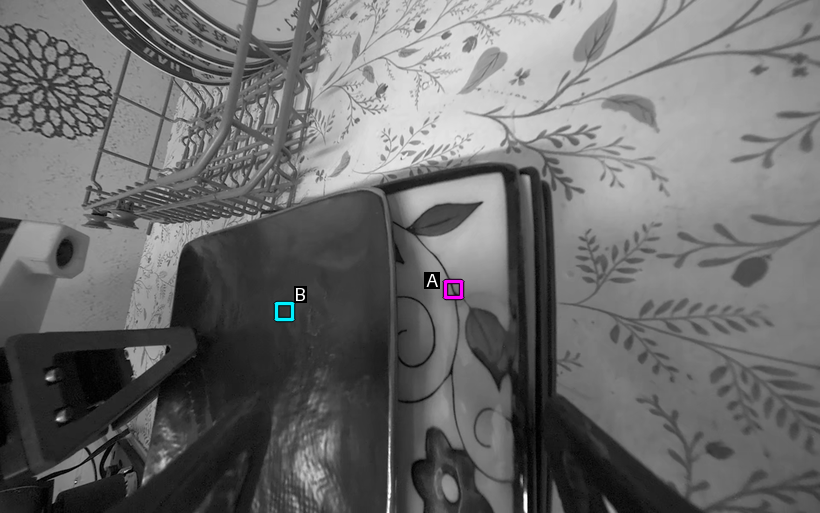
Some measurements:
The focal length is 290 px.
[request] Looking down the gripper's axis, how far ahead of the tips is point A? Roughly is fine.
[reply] About 2 inches
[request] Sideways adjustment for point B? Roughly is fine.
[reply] 3 inches to the left
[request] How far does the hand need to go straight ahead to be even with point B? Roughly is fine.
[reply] About 3 inches
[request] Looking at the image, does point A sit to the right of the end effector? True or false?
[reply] True
